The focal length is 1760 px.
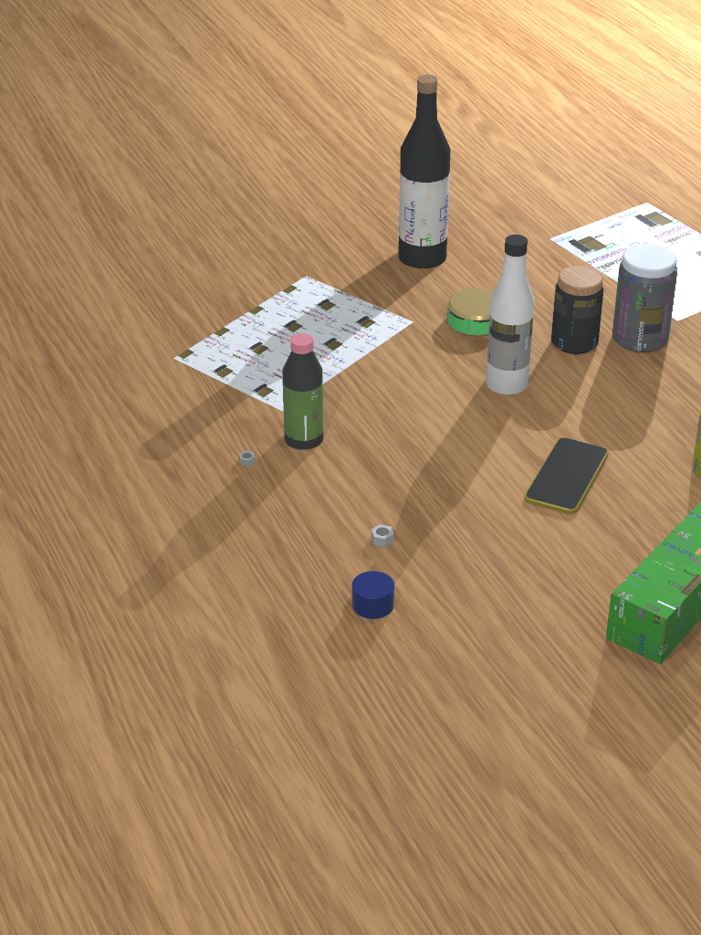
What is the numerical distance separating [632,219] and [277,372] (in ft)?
2.36

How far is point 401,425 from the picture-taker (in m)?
2.42

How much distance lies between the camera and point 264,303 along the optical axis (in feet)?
8.77

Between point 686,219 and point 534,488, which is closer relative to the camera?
point 534,488

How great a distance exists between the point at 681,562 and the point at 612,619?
0.11 meters

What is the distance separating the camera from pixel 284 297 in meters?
2.69

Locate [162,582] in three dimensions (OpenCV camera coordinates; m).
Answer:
(-0.230, 0.140, 2.162)

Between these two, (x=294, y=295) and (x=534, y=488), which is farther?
(x=294, y=295)

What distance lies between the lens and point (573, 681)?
202.4 cm

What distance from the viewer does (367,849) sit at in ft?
5.99

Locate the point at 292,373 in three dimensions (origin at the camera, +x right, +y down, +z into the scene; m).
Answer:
(-0.076, -0.123, 2.312)

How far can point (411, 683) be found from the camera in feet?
6.63

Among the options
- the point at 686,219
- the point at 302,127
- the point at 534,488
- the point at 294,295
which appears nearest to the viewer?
the point at 534,488

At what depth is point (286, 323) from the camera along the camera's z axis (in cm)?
262.8

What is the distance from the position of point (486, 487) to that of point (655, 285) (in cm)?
41.9

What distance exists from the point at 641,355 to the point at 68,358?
829 mm

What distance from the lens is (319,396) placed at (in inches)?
92.16
